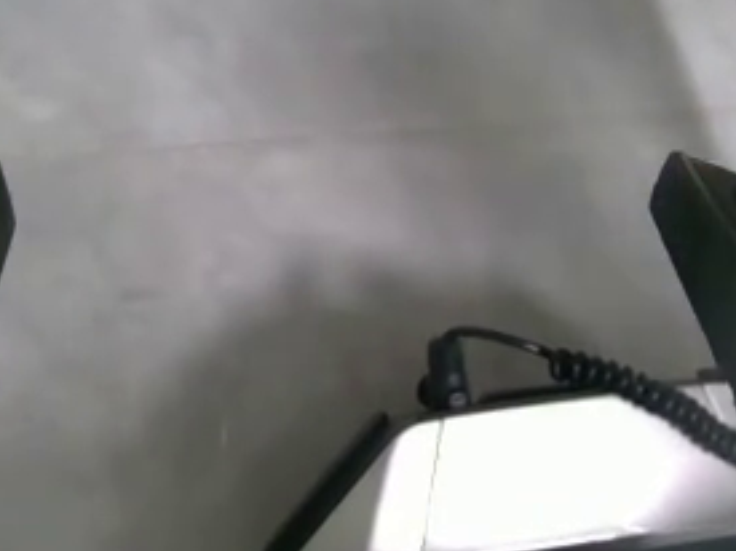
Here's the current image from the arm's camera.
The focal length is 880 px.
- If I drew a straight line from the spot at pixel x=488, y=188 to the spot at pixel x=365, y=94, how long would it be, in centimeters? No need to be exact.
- About 15 centimeters
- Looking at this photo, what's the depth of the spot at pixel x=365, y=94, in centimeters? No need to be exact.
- About 84 centimeters
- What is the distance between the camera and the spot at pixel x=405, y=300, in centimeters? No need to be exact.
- About 83 centimeters
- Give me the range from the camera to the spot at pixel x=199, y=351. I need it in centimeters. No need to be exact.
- About 79 centimeters
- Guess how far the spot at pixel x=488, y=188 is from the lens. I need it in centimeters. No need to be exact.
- About 86 centimeters
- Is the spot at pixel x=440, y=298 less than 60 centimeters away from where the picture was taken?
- No
